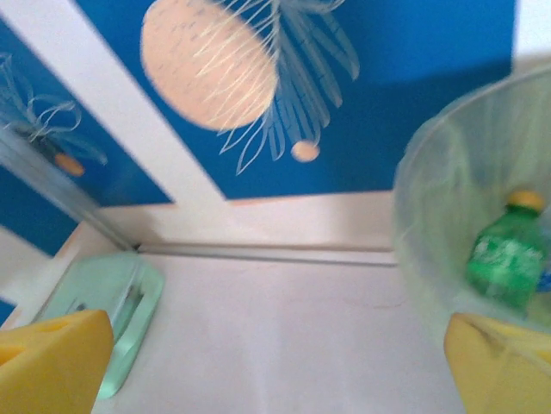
I want to know the distance between the gripper fingertips and the green bottle at (505, 263). A rough figure will do. About 315 millimeters straight-line.
